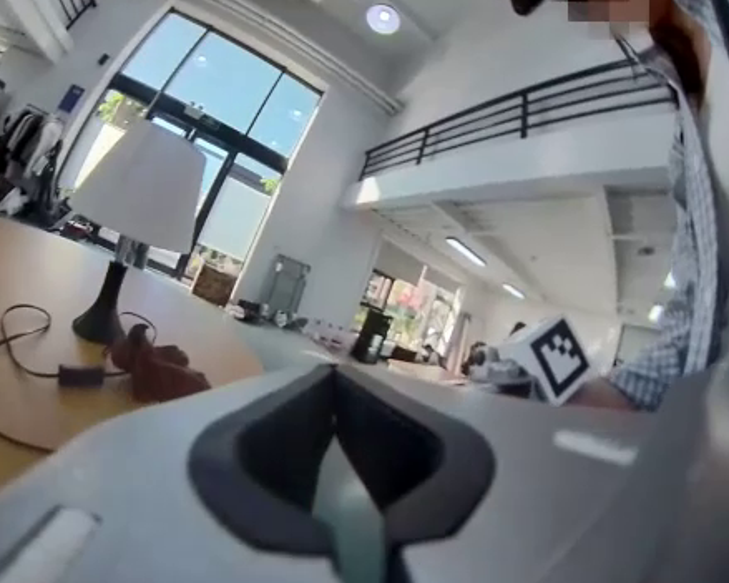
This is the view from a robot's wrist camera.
Locate a lamp with one point.
(145, 188)
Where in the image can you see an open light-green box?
I can't spot any open light-green box.
